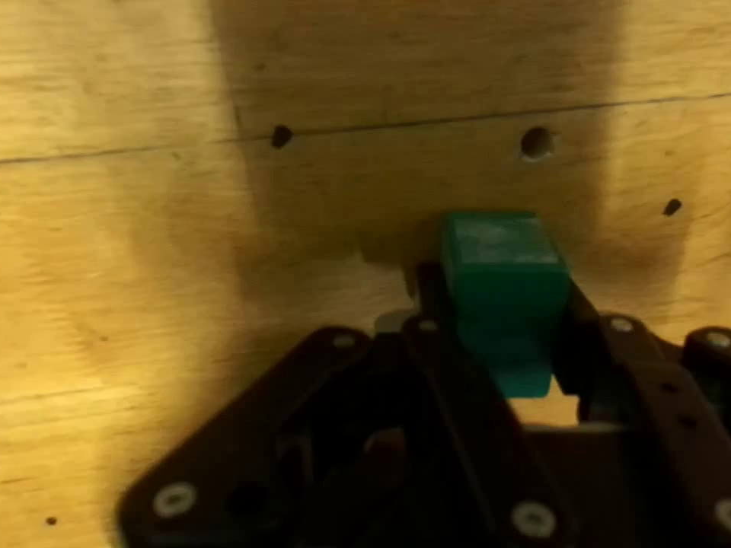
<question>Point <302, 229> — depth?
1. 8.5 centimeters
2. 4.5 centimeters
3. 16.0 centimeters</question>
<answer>3</answer>
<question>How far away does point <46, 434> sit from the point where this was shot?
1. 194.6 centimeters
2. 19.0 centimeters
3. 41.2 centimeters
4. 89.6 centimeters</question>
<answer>2</answer>
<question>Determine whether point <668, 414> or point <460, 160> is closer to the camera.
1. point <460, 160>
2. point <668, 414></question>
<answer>2</answer>
